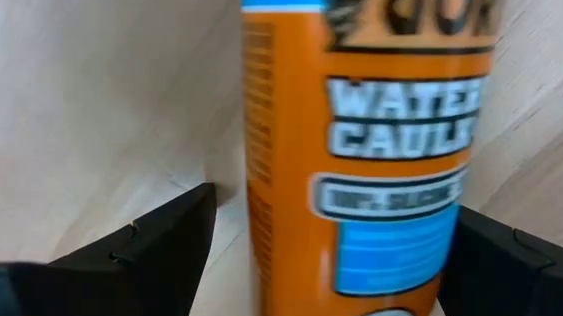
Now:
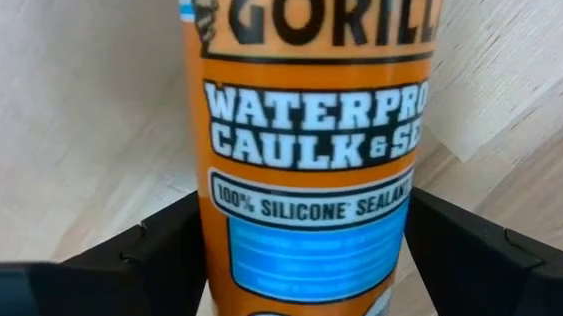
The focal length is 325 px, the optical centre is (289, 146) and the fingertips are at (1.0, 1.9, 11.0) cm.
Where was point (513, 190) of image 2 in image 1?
[517, 190]
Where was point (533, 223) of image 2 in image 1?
[538, 224]
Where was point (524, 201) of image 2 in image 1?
[529, 202]
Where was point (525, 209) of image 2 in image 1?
[530, 210]
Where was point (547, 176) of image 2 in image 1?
[551, 177]
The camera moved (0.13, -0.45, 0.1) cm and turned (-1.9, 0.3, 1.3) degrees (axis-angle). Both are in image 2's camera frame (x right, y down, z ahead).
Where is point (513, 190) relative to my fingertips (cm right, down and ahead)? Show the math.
Same point in image 1: (517, 190)
Lens distortion: small
With the camera's turn undone = (517, 190) rotated by (1.9, -0.3, -1.3) degrees = (514, 174)
Parallax in y = 174 - 190 = -16 px
Pixels from centre = 174 - 146 = 28 px
Depth = (focal length * move down - pixels from centre * move ahead) / parallax = (325 * (-0.45) - 28 * 0.1) / (-16) = (-146.25 - 2.8) / (-16) = -149.05 / (-16) = 9.3 cm
Right of the camera = (x - centre x) * depth / focal length = (513 - 289) * 9.3 / 325 = 6.4 cm
Down from the camera = (y - centre y) * depth / focal length = (190 - 146) * 9.3 / 325 = 1.3 cm
Offset = (right, down, depth) - fingertips = (6.4, 1.3, 9.3) - (1.0, 1.9, 11.0) = (5.4, -0.6, -1.7) cm
Between the fingers? no
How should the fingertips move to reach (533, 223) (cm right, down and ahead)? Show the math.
Same point in image 1: (538, 224)
Lens distortion: small
With the camera's turn undone = (538, 224) rotated by (1.9, -0.3, -1.3) degrees = (535, 207)
Parallax in y = 207 - 223 = -16 px
Pixels from centre = 207 - 146 = 61 px
Depth = (focal length * move down - pixels from centre * move ahead) / parallax = (325 * (-0.45) - 61 * 0.1) / (-16) = (-146.25 - 6.1) / (-16) = -152.35 / (-16) = 9.5 cm
Right of the camera = (x - centre x) * depth / focal length = (533 - 289) * 9.5 / 325 = 7.1 cm
Down from the camera = (y - centre y) * depth / focal length = (223 - 146) * 9.5 / 325 = 2.3 cm
Offset = (right, down, depth) - fingertips = (7.1, 2.3, 9.5) - (1.0, 1.9, 11.0) = (6.1, 0.4, -1.5) cm
Between the fingers? no
